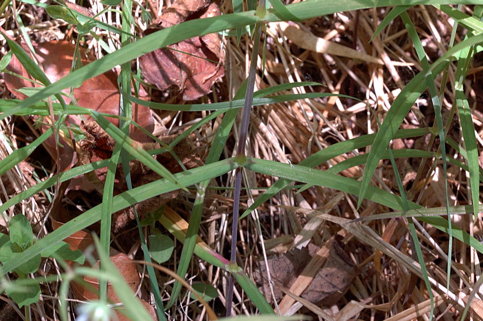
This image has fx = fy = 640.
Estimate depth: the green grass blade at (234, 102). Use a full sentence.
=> In camera coordinates, the green grass blade at (234, 102) has a depth of 18.1 cm.
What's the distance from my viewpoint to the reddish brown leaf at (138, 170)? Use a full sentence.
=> The camera's distance to the reddish brown leaf at (138, 170) comes out to 20.3 cm.
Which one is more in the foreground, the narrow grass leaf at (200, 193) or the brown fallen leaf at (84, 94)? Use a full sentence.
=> Measured from the camera, the closer of the narrow grass leaf at (200, 193) and the brown fallen leaf at (84, 94) is the narrow grass leaf.
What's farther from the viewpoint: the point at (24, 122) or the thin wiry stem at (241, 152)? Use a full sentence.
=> Depth comparison of the point at (24, 122) and the thin wiry stem at (241, 152): the farther is the point at (24, 122).
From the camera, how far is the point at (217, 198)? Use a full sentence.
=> The camera is separated from the point at (217, 198) by 22.4 cm.
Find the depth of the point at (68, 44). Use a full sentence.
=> The distance from the camera to the point at (68, 44) is 22.8 cm.
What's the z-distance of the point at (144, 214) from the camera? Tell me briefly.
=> The depth at the point at (144, 214) is 20.5 cm.
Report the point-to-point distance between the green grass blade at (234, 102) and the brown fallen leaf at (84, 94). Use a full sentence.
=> As the crow flies, the green grass blade at (234, 102) to the brown fallen leaf at (84, 94) is 6.5 cm.
